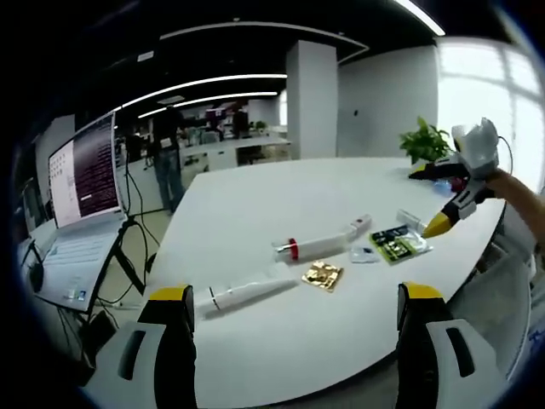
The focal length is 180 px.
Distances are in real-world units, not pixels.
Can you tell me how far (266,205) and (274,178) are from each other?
0.299 m

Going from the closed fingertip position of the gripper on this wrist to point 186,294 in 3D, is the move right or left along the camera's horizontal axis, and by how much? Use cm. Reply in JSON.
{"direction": "left", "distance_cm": 5.8}

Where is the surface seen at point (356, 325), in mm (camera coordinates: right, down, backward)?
(105, 182, -227)

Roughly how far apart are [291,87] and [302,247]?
299.9 centimetres

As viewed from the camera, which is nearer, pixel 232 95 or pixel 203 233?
pixel 203 233

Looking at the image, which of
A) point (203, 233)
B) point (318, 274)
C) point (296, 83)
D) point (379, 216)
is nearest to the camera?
point (318, 274)

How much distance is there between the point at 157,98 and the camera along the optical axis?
3.237 metres

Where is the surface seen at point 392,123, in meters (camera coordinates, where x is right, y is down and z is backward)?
(1.556, -1.305, -2.160)

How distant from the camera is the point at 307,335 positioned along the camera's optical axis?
222 millimetres

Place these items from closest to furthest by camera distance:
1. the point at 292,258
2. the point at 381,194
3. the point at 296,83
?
the point at 292,258
the point at 381,194
the point at 296,83

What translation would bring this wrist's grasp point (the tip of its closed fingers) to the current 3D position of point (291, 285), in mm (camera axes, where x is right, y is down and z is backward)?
(7, 89, -188)

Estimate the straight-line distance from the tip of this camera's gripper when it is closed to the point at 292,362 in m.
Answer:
0.169

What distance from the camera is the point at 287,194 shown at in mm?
685

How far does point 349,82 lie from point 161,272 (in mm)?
3770

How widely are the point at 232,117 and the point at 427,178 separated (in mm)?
4618

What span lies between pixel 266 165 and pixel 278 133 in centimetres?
337.7

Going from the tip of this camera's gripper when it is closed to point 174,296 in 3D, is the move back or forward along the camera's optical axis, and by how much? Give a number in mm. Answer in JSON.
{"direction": "back", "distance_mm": 45}

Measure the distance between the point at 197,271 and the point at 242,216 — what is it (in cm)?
24.0

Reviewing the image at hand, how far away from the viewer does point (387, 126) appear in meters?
2.264

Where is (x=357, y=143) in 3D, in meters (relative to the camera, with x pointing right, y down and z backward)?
(1.238, -1.213, -2.981)

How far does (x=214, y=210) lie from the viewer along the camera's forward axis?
584 mm

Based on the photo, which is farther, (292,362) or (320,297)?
(320,297)

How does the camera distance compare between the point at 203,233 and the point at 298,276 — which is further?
the point at 203,233

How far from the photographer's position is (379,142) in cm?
252.3

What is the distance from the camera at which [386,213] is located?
53.4 cm

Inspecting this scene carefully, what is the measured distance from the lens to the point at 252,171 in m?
1.006

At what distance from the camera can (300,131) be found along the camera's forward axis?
2.645 m
